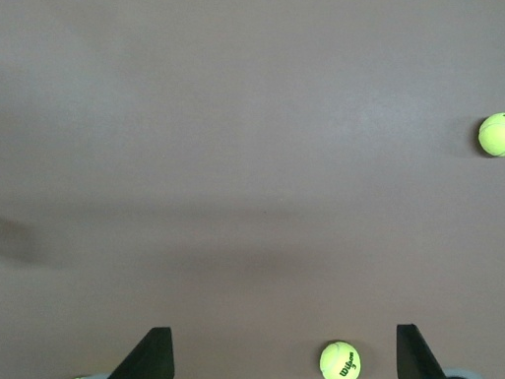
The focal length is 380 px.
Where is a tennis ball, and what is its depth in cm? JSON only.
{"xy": [503, 131], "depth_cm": 56.2}
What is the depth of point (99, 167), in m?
0.649
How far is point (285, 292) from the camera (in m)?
0.661
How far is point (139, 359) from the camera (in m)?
0.124
